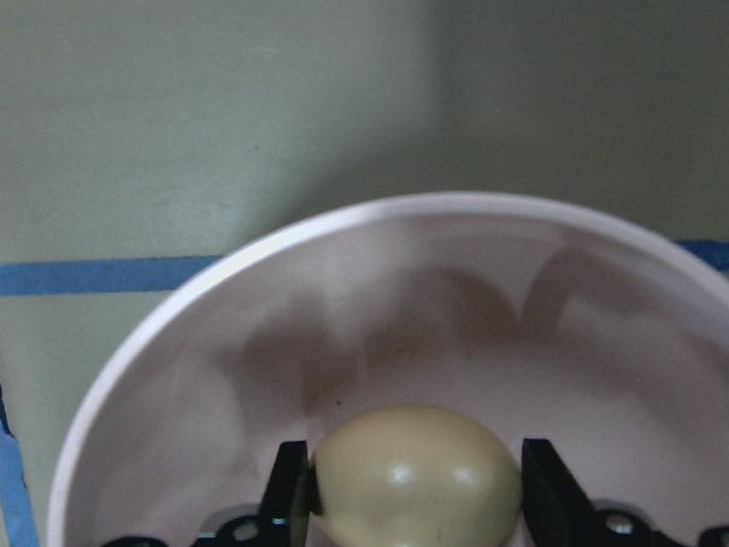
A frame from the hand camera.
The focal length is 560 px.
**Question:** What's the distance from my viewpoint to pixel (317, 178)? Reply in plain English.
**Answer:** It's about 15.8cm away.

**Question:** distance camera pixel (375, 470)
Reply in plain English.
**Answer:** I'd estimate 14.5cm.

**Question:** distance from camera to pixel (254, 424)? Reply in plain English.
**Answer:** I'd say 16.0cm.

**Question:** Please estimate how far pixel (375, 470) lies from pixel (323, 100). Reply in plain English.
**Answer:** Estimated: 10.0cm.

**Question:** Which lies at a shorter distance from the camera: pixel (323, 100) or pixel (213, 515)? Reply in plain English.
**Answer:** I'd say pixel (213, 515).

**Question:** How long would a straight line from pixel (254, 424) to pixel (213, 515) be? Reply in plain English.
**Answer:** It comes to 4.1cm.

